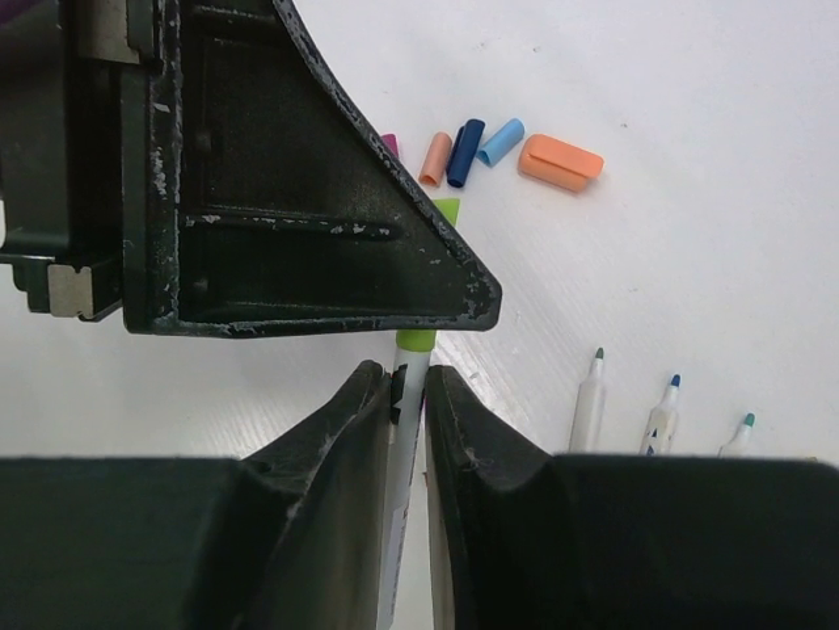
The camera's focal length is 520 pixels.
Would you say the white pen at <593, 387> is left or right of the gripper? right
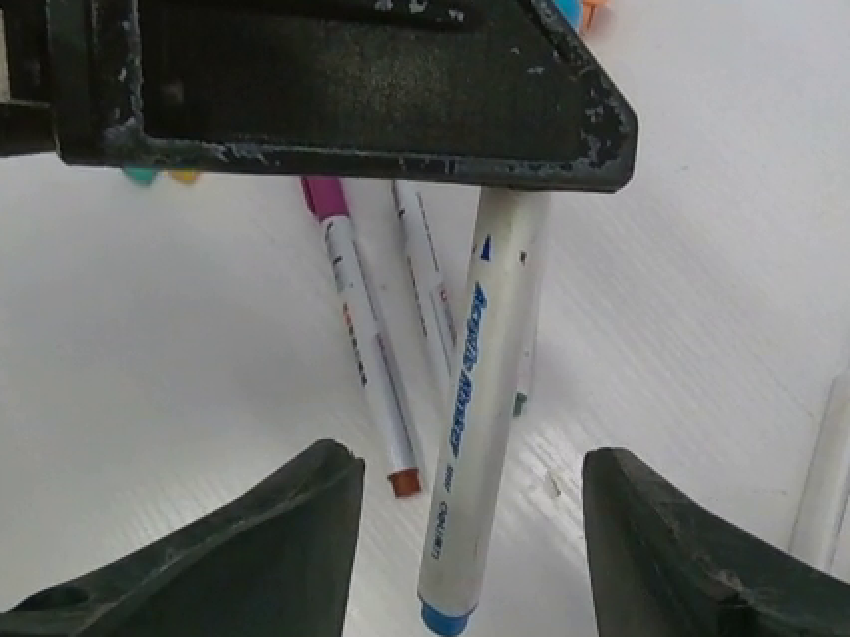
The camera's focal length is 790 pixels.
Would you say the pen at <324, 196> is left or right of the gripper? left
